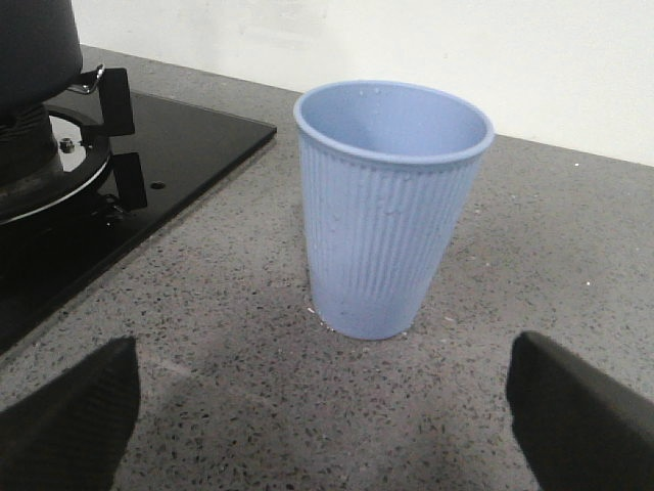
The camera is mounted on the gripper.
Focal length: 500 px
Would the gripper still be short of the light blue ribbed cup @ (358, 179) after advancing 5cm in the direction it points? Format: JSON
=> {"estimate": true}
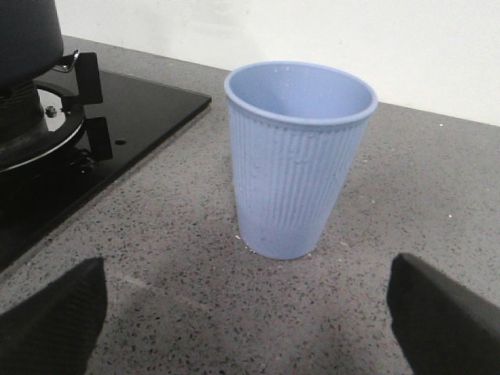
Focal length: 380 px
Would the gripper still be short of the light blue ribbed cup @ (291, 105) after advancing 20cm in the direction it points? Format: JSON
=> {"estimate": false}
